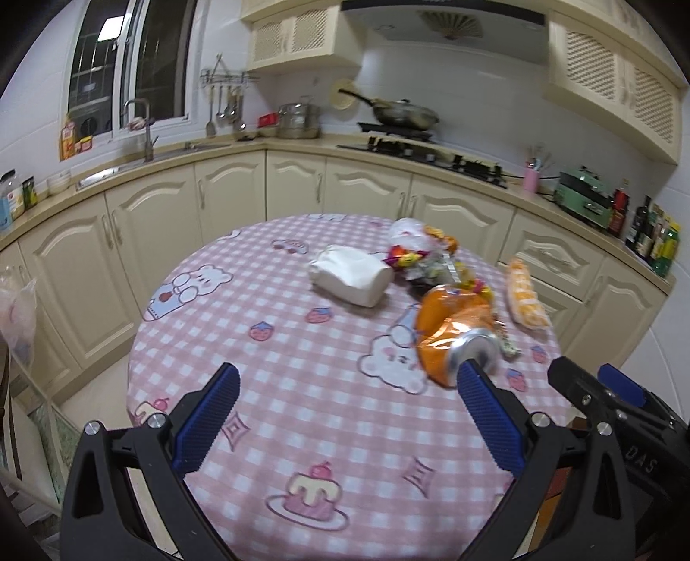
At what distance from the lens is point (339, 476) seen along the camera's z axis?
0.15 m

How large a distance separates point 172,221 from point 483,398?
4.000ft

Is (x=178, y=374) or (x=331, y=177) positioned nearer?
(x=178, y=374)

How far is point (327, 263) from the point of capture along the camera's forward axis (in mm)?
314

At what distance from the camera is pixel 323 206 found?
47.32 inches

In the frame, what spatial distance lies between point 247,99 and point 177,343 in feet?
6.41

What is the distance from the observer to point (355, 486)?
0.15 meters

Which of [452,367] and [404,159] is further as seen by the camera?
[404,159]

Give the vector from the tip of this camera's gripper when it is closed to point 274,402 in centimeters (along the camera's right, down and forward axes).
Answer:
(-6.0, 5.8, 6.6)

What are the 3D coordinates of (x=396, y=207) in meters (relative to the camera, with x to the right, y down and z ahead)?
(0.197, -0.323, 1.014)

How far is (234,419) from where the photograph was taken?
17.8 centimetres

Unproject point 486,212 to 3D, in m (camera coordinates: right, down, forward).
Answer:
(0.492, -0.272, 0.823)

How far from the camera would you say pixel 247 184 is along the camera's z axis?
1231mm

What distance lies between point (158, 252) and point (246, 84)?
1.37 meters

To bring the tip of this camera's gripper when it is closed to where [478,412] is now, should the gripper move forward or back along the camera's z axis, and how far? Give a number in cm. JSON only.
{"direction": "back", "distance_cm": 4.4}

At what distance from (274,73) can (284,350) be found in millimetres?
2088

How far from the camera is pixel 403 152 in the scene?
1.03m

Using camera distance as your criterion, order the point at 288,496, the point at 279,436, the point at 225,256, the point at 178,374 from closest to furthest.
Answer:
the point at 288,496 → the point at 279,436 → the point at 178,374 → the point at 225,256

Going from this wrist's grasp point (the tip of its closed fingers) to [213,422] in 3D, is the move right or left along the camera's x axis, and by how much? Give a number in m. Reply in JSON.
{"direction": "left", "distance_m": 0.049}

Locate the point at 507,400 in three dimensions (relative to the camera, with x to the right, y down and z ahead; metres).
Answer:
(0.057, 0.039, 0.075)

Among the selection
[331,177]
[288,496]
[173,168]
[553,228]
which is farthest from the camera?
[331,177]

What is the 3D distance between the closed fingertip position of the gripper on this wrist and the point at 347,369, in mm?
111

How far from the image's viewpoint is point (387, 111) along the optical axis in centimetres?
99.3

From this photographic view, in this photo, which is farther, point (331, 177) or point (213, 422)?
point (331, 177)

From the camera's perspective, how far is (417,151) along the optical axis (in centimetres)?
100.1

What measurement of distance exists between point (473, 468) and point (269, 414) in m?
0.17

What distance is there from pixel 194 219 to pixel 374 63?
4.494 ft
